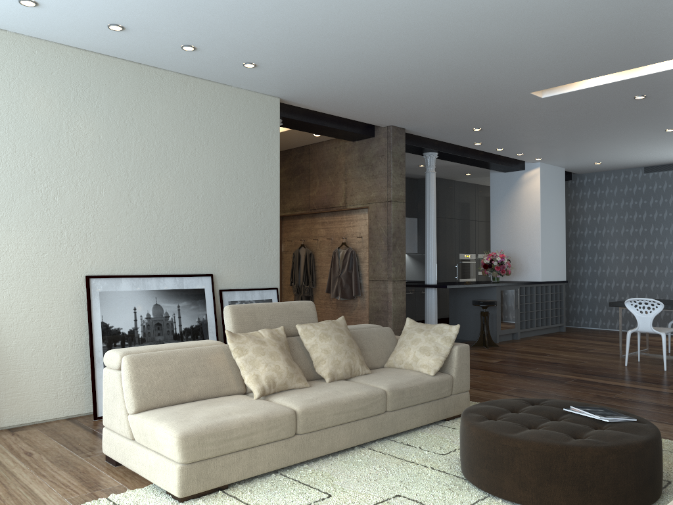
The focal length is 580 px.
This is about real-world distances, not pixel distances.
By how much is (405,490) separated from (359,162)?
5320 mm

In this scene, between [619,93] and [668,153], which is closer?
[619,93]

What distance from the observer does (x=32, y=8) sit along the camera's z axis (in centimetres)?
403

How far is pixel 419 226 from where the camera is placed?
12.0 m

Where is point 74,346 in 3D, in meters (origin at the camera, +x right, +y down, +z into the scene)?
(-2.11, 0.76, 4.71)

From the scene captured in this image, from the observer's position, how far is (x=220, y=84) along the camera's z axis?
5.68 meters

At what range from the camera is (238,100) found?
5823 mm

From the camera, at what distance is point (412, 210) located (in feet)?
38.9

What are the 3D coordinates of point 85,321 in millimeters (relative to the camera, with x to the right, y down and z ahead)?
(-2055, 567, 4764)

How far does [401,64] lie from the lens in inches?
204

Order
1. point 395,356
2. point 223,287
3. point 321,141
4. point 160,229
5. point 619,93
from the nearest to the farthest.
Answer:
point 395,356, point 160,229, point 223,287, point 619,93, point 321,141

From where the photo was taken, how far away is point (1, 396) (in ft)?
14.2

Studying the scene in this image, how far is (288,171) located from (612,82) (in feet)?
15.5

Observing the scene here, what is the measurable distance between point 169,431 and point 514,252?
8479 millimetres

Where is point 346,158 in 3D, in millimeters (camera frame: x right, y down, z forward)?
(140, -1293, 7989)

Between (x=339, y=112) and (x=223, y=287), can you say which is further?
(x=339, y=112)

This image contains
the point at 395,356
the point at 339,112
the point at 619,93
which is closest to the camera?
the point at 395,356

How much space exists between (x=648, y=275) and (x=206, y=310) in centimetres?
846

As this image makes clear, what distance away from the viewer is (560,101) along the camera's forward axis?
634 centimetres

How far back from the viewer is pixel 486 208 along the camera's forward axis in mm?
12967

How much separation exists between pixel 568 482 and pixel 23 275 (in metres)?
3.98

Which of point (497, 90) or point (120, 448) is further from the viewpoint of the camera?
point (497, 90)

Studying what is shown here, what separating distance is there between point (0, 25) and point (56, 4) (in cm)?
69
